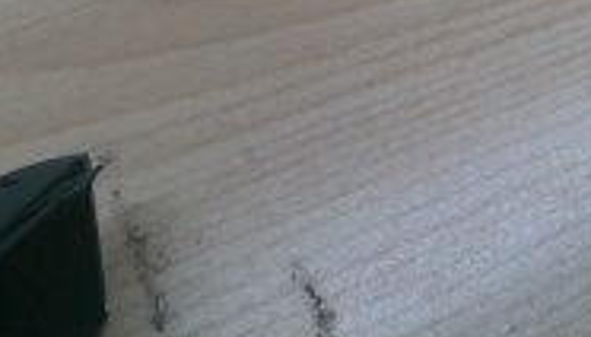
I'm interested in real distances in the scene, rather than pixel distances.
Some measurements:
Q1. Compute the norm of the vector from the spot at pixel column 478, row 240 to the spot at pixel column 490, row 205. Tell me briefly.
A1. Just about 0.2 inches.

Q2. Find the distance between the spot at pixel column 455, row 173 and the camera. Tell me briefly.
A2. 4.1 inches, roughly.

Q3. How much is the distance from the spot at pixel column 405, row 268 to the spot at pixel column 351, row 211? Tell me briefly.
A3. Just about 0.5 inches.

